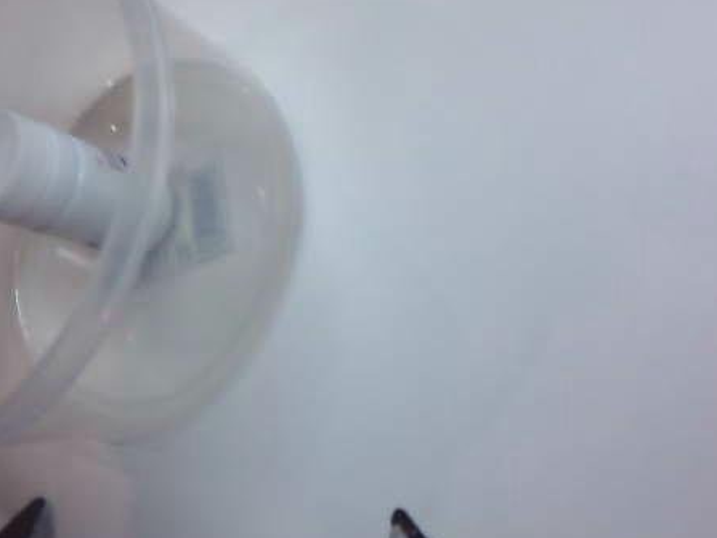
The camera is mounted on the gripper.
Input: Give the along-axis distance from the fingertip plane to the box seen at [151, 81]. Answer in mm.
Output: 102 mm
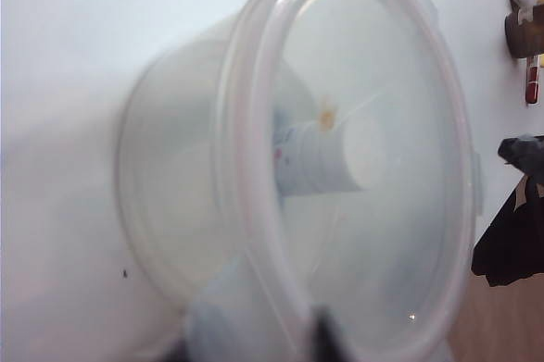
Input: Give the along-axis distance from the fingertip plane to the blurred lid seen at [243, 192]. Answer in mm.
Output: 23 mm
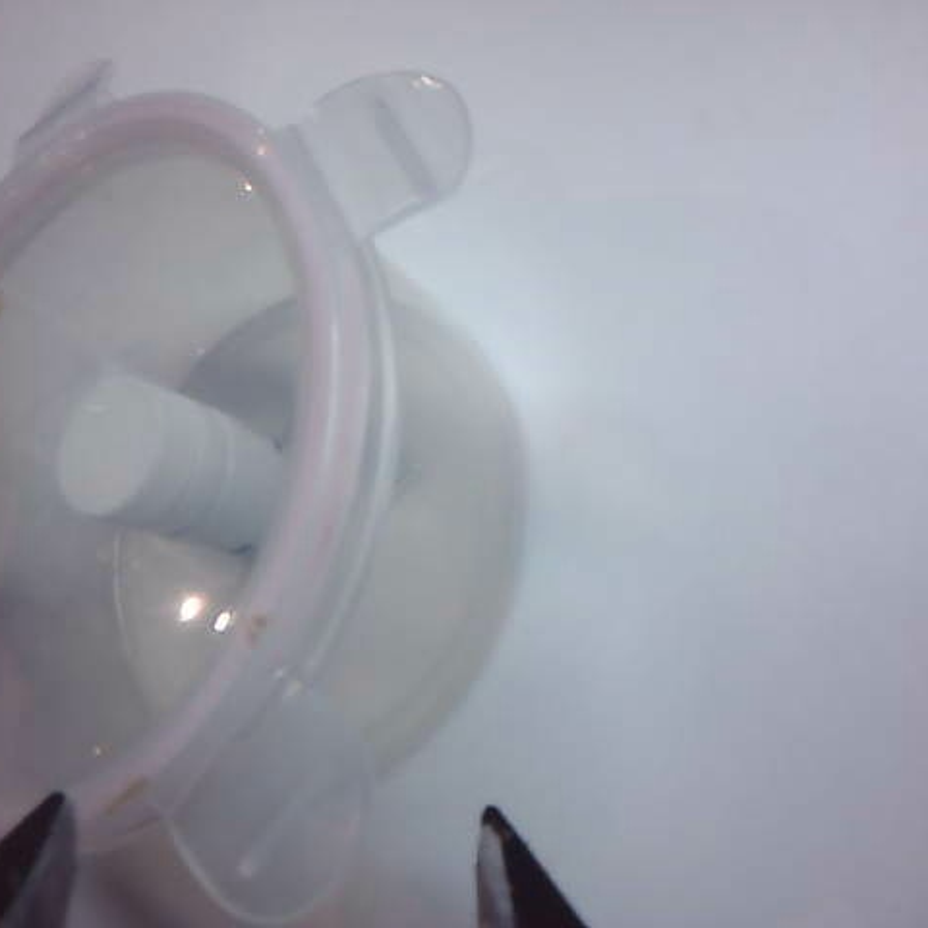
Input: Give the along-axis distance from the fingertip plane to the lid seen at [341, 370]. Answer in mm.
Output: 63 mm
